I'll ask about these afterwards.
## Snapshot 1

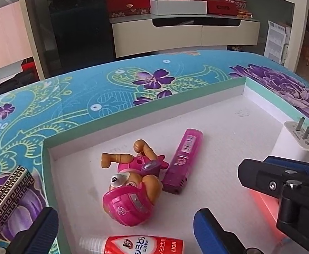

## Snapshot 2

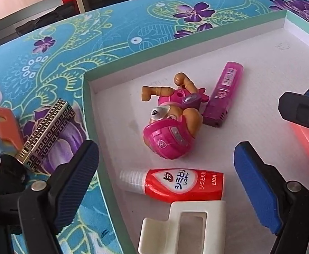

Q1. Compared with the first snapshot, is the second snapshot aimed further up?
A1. No.

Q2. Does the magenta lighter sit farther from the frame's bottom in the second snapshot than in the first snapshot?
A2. Yes.

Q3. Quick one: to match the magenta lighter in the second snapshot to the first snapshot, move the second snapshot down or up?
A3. Down.

